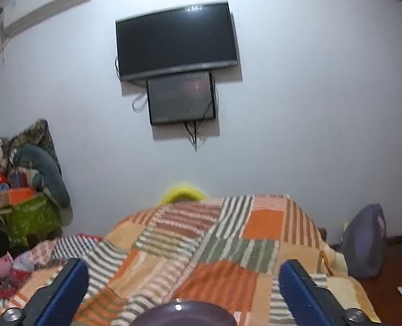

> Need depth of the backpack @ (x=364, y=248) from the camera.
1.22 meters.
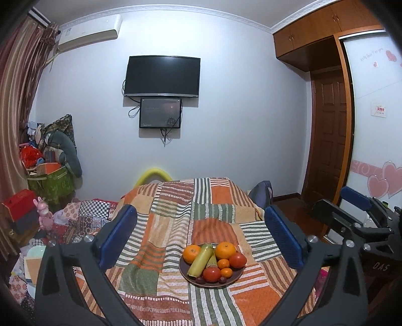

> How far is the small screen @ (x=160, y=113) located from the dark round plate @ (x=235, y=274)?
1.34 meters.
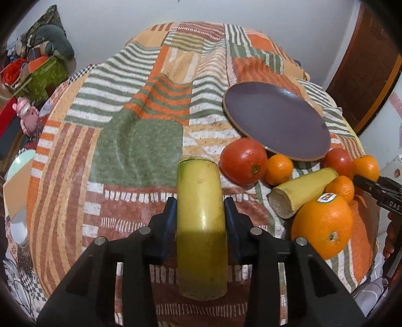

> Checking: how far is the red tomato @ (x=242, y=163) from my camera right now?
0.13 meters.
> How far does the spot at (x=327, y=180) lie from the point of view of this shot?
0.13 meters.
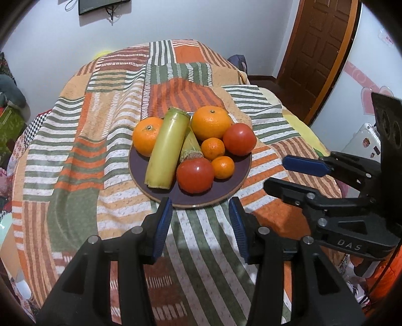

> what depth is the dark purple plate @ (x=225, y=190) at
0.20 meters.
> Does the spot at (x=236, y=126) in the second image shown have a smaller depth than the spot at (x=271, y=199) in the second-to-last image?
Nope.
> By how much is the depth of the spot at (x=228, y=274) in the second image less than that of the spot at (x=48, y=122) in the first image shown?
1.29 meters.
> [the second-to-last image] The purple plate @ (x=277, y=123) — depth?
0.21 meters.
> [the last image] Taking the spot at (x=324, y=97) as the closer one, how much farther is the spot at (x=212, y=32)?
0.22 meters.
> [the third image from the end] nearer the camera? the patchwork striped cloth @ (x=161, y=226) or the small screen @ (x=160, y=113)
The patchwork striped cloth.
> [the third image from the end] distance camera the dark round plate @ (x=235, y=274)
0.34 meters.
